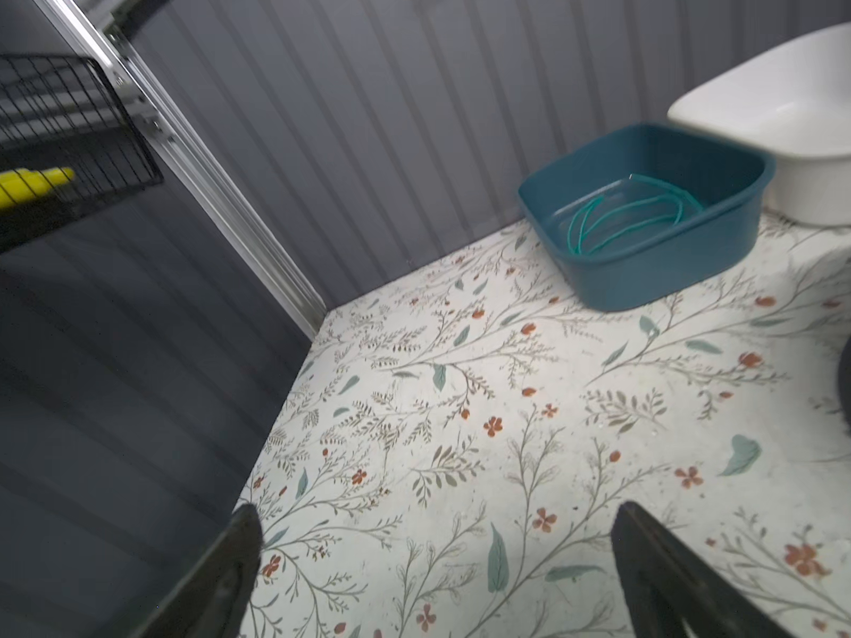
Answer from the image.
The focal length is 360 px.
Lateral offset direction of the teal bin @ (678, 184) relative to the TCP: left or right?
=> right
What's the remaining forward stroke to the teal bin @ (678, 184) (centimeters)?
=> 32.7 centimeters
